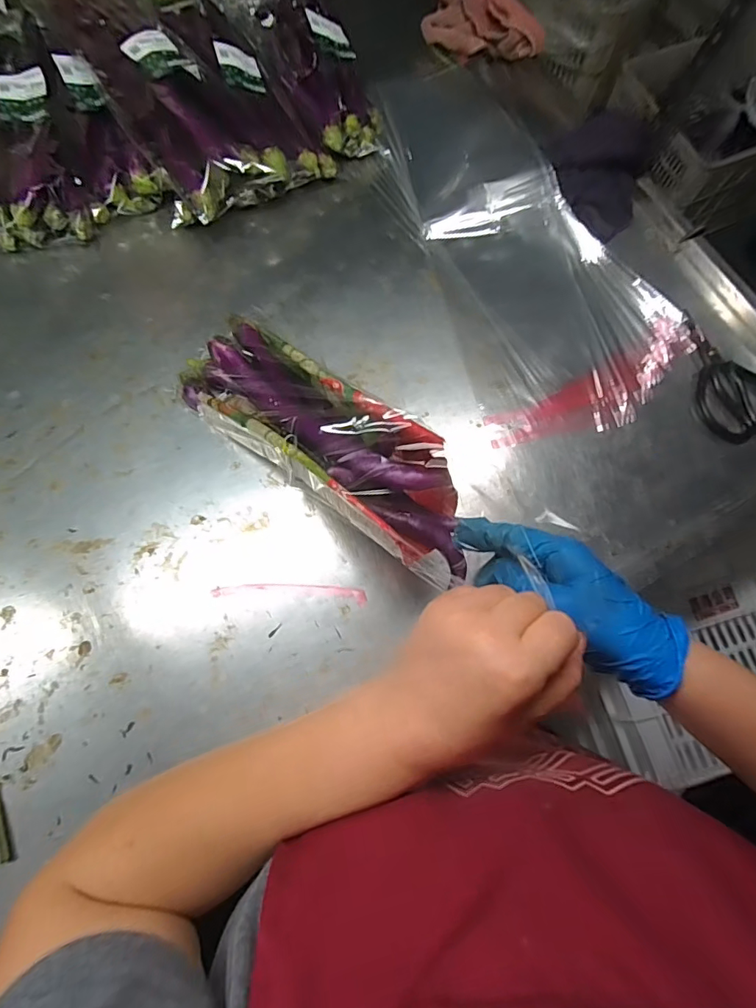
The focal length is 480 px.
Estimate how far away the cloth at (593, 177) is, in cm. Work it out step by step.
Edge pixels: (605, 109), (605, 244)
Real span ≈ 18.3 cm
Span in the image = 244 − 109 = 135 px
Distance = focal length × real span / span in the image = 480 × 18.3 / 135 = 65.1 cm
